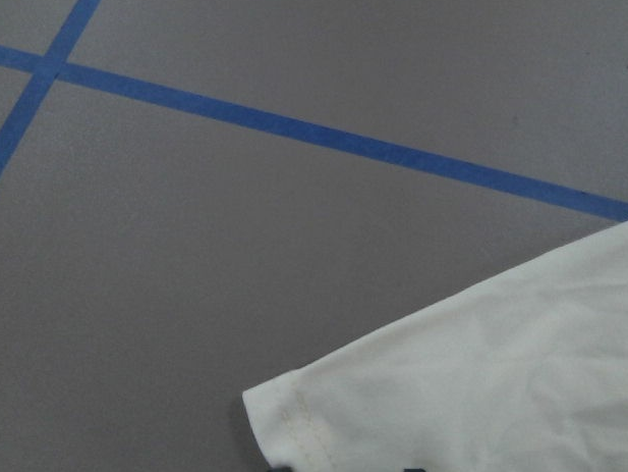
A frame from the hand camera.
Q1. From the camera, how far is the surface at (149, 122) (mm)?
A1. 202 millimetres

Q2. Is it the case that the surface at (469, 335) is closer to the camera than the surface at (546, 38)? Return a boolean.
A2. True

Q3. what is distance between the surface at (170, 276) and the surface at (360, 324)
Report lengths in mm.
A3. 74 millimetres

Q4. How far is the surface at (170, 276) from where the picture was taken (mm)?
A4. 179 millimetres

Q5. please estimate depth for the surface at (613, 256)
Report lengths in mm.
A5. 188 millimetres

